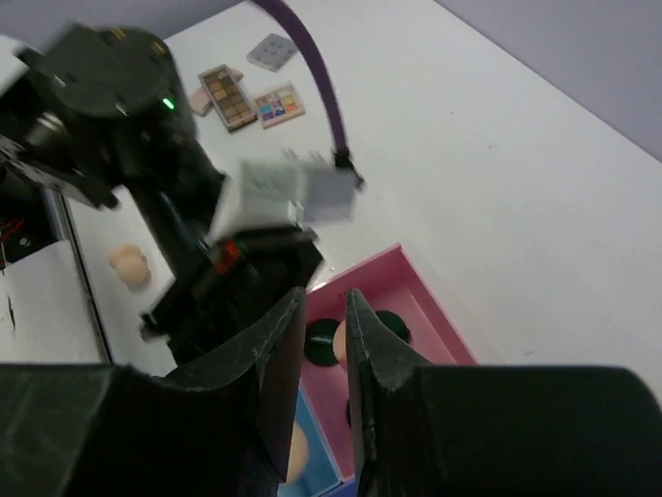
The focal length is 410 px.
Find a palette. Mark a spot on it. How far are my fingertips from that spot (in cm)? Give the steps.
Where the fingertips would meet: at (324, 297), depth ≈ 14.9 cm
Palette: at (279, 104), depth ≈ 64.0 cm
Ahead = object depth - fingertip depth = 64.0 - 14.9 = 49.1 cm
Right of the fingertips ≈ -8.9 cm
Down from the fingertips ≈ -24.2 cm
Total distance = √(ahead² + right² + down²) = √(49.1² + (-8.9)² + (-24.2)²) = 55.5 cm
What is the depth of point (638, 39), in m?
0.457
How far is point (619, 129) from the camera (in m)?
0.537
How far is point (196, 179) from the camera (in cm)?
24.3
